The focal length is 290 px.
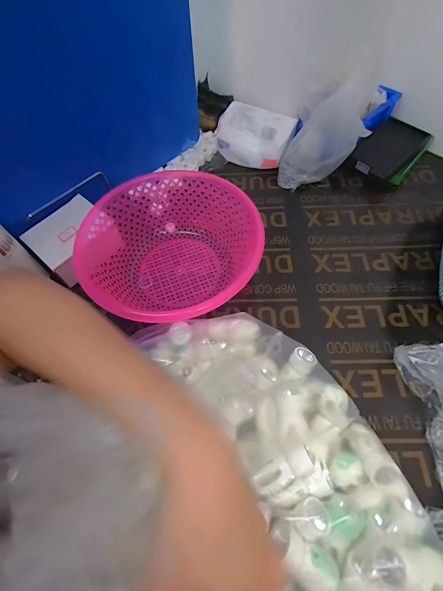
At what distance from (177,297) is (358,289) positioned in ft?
0.943

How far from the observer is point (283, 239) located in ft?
1.681

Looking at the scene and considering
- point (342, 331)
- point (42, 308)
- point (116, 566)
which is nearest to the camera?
point (116, 566)

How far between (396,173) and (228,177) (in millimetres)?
316

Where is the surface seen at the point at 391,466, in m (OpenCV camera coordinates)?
(0.167, 0.168, 0.287)

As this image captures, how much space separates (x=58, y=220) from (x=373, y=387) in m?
0.543

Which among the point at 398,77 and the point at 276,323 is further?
the point at 398,77

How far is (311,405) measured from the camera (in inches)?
13.71

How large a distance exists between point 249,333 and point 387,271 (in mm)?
269

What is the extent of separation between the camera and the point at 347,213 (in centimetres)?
53.6

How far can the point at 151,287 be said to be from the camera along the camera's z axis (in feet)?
1.566

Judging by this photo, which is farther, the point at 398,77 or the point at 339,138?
the point at 398,77

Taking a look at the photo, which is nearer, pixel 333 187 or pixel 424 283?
pixel 424 283

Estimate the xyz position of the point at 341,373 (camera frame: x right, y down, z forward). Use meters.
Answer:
(0.164, 0.107, 0.400)

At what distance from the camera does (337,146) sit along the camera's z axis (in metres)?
0.514

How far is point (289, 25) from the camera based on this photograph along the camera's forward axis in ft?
1.726

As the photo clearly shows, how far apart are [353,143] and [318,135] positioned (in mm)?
60

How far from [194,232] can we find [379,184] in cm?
37.4

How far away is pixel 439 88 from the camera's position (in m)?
0.568

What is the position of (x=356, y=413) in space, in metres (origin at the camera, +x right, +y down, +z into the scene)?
(0.154, 0.135, 0.334)

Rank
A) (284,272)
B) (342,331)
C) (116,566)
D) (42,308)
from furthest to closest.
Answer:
1. (284,272)
2. (342,331)
3. (42,308)
4. (116,566)

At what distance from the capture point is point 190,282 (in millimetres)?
476

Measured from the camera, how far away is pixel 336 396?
12.87 inches
